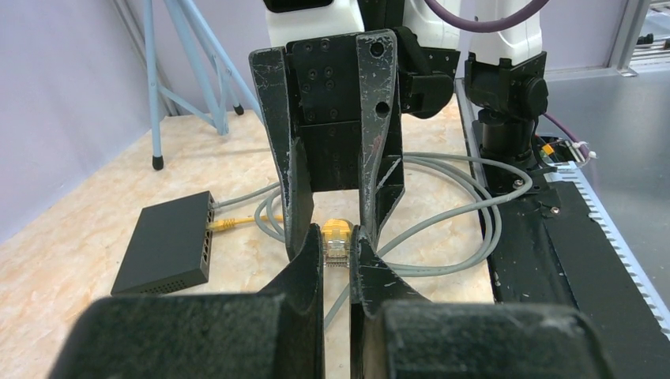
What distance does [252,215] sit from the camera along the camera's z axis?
0.480 metres

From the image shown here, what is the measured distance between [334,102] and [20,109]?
2.201 feet

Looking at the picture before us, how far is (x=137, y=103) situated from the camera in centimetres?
82.5

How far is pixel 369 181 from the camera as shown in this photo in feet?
0.584

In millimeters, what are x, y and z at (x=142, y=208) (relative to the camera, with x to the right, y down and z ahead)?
(-316, 31, 542)

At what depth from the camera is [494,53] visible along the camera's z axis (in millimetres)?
381

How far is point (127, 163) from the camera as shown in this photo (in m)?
0.684

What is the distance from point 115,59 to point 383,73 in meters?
0.822

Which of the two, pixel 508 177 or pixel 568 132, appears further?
pixel 568 132

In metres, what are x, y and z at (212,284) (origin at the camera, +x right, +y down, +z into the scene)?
(-0.146, 0.109, 0.390)

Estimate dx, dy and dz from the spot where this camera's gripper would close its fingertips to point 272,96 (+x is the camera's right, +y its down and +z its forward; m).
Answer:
(-0.039, -0.073, 0.047)

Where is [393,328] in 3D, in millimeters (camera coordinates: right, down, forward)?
(5, 13, 32)

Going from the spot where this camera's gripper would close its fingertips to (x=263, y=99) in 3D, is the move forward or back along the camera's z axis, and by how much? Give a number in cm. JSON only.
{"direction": "forward", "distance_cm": 4.8}

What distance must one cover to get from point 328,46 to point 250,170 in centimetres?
41.4

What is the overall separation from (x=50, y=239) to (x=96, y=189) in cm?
12.7

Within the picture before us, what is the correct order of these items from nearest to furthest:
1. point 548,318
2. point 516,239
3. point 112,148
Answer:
point 548,318 < point 516,239 < point 112,148

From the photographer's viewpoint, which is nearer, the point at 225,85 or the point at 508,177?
the point at 508,177

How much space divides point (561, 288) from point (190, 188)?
0.531 metres

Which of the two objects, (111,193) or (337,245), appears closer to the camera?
(337,245)

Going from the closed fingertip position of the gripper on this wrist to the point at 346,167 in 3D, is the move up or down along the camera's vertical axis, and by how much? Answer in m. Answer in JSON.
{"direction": "up", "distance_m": 0.034}

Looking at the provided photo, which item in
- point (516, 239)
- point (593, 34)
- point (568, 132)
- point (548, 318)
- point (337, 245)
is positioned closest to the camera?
point (548, 318)

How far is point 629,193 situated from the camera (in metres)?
0.391

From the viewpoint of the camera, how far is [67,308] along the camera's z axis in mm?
396

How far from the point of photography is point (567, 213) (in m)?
0.380

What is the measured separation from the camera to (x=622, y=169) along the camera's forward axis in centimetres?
42.4

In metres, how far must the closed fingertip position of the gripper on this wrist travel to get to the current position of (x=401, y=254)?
0.247

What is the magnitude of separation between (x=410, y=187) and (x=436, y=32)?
22.5 cm
